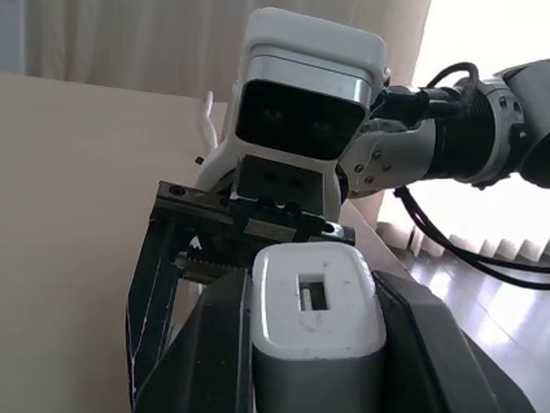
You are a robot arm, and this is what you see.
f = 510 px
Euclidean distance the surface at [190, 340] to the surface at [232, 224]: 13 cm.
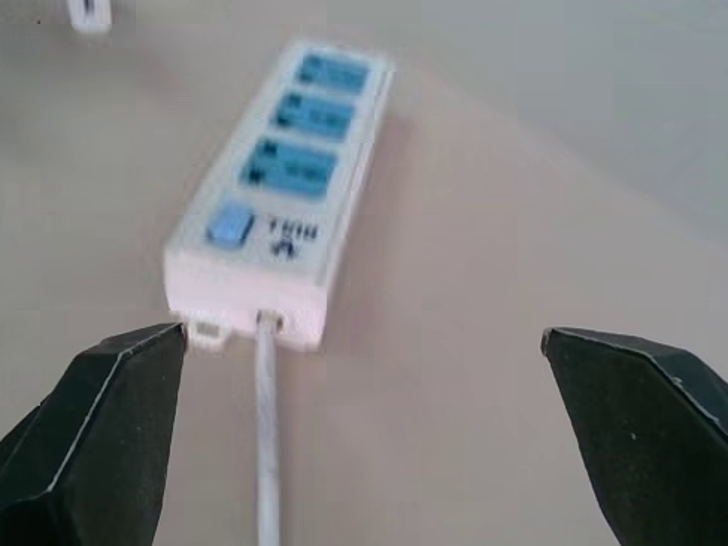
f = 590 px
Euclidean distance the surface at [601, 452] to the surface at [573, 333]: 2 cm.
